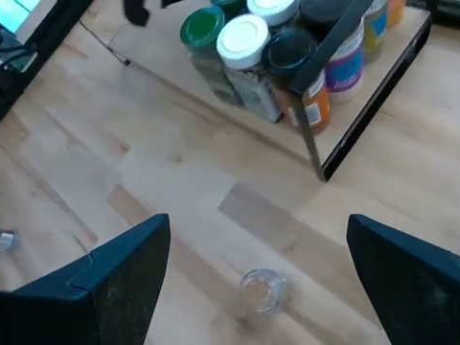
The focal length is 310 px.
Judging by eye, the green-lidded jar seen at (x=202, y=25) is 276 millimeters from the camera.
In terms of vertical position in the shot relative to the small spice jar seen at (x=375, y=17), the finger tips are further down.
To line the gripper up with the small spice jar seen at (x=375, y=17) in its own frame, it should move 113 millimeters to the right and 89 millimeters up.
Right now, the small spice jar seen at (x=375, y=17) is 246 millimeters from the gripper tips.
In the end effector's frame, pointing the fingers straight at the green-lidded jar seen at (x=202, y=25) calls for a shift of 37 millimeters to the left and 83 millimeters up.
